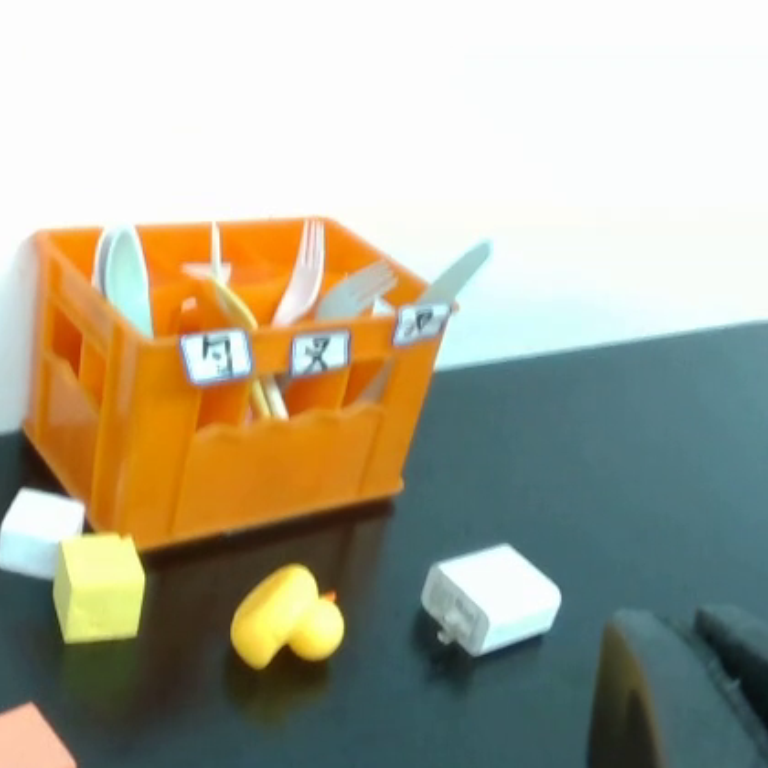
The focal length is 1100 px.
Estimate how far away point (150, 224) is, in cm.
65.0
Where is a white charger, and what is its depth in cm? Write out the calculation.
Position in the image: (489, 598)
Opposite edges: (434, 617), (548, 578)
Apparent span = √((548 - 434)² + (617 - 578)²) = 120 px
Physical span ≈ 6.4 cm
Depth = focal length × physical span / apparent span = 1100 × 6.4 / 120 = 58.7 cm
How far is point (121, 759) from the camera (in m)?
0.47
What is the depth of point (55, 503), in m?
0.57
